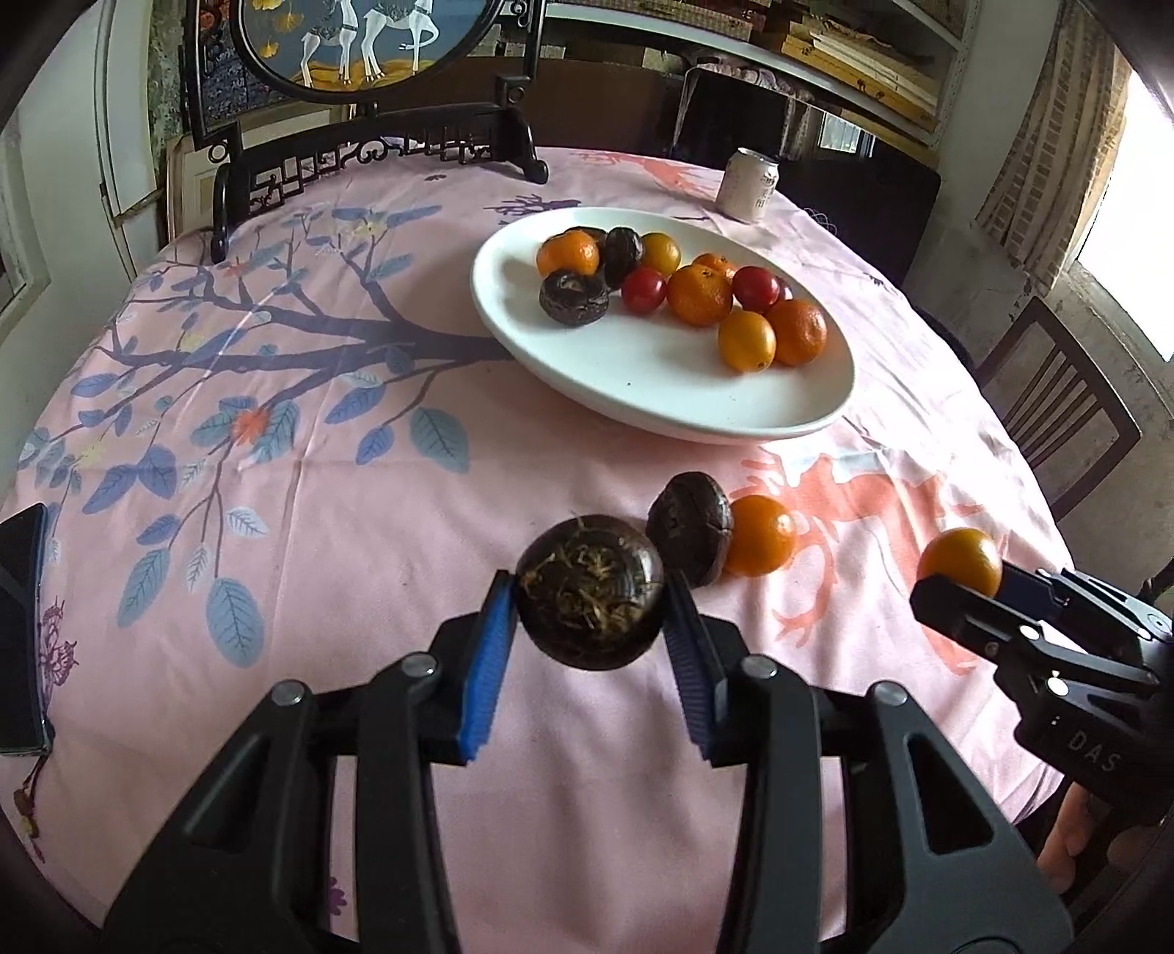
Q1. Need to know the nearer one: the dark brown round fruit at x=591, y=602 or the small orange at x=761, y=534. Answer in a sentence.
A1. Depth-wise, of the dark brown round fruit at x=591, y=602 and the small orange at x=761, y=534, the nearer is the dark brown round fruit.

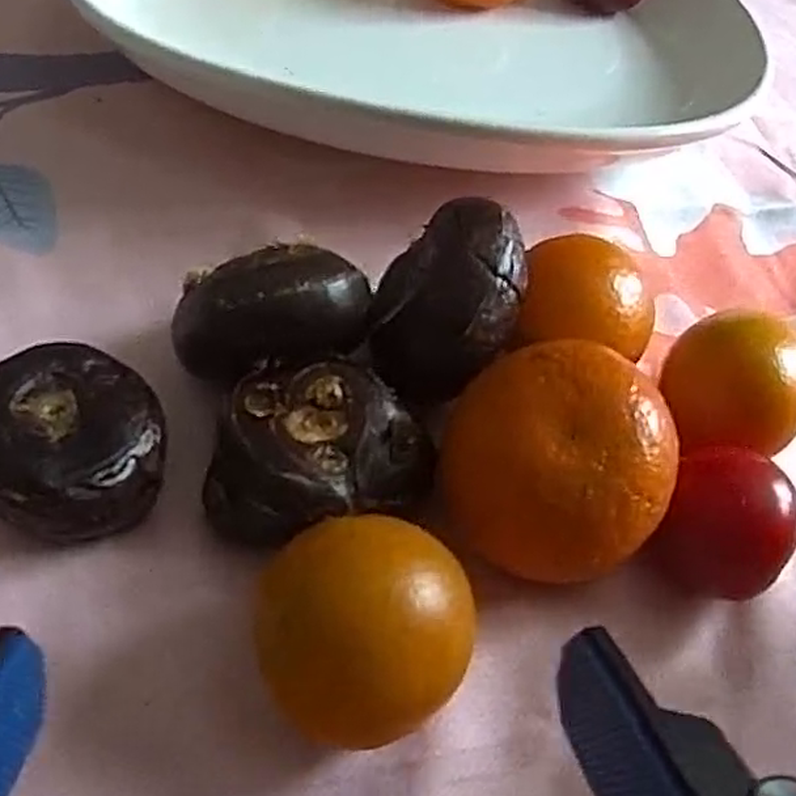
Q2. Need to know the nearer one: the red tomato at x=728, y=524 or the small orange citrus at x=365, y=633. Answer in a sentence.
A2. Depth-wise, of the red tomato at x=728, y=524 and the small orange citrus at x=365, y=633, the nearer is the small orange citrus.

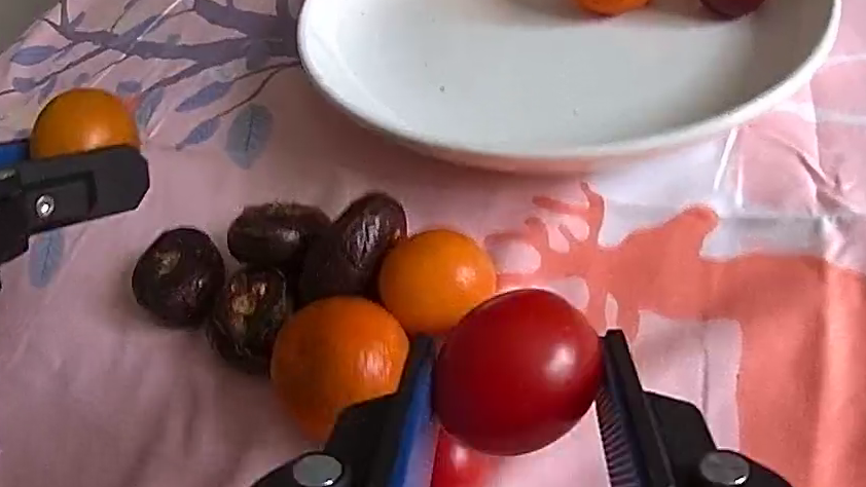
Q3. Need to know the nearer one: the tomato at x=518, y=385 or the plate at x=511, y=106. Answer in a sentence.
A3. Depth-wise, of the tomato at x=518, y=385 and the plate at x=511, y=106, the nearer is the tomato.

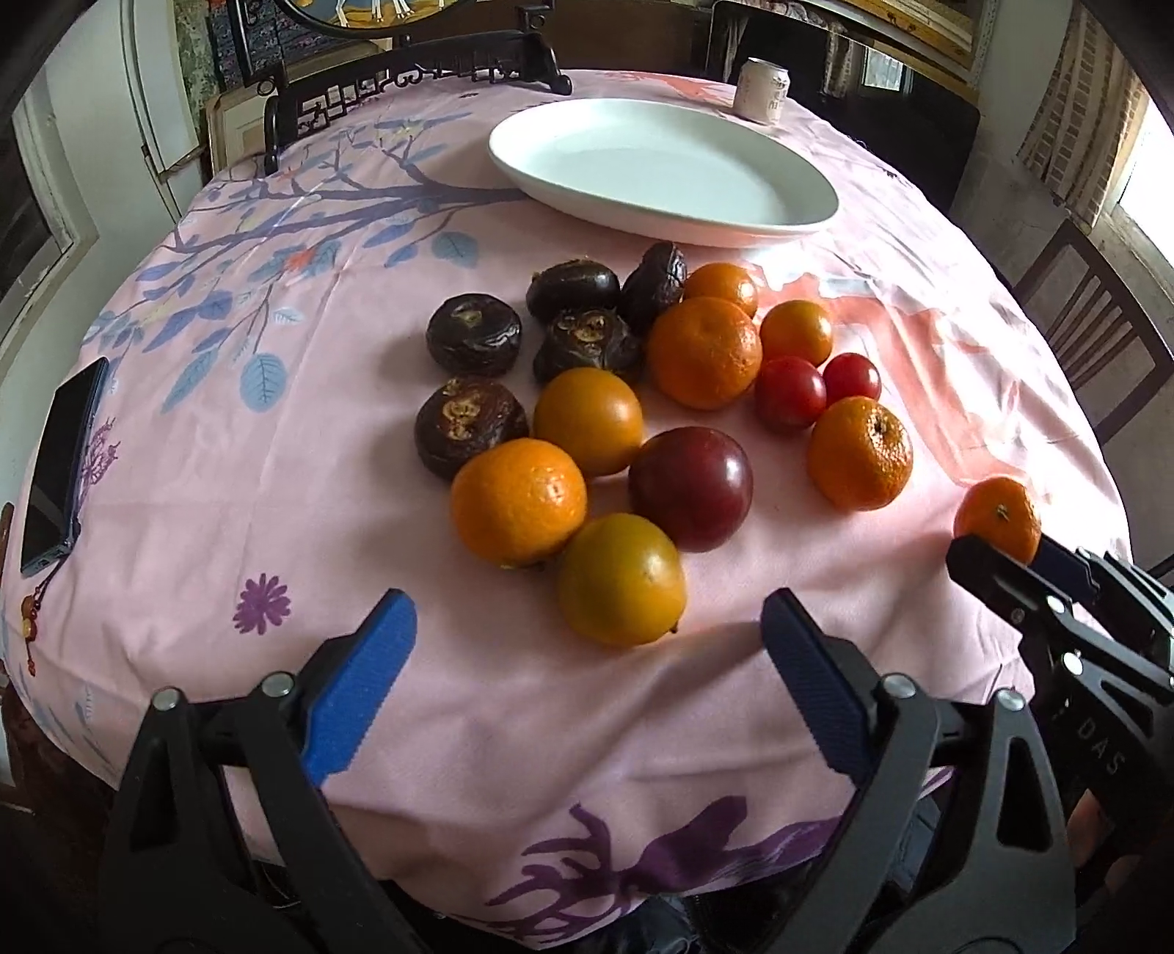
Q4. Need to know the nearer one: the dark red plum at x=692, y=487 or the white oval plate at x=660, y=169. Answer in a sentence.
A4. Depth-wise, of the dark red plum at x=692, y=487 and the white oval plate at x=660, y=169, the nearer is the dark red plum.

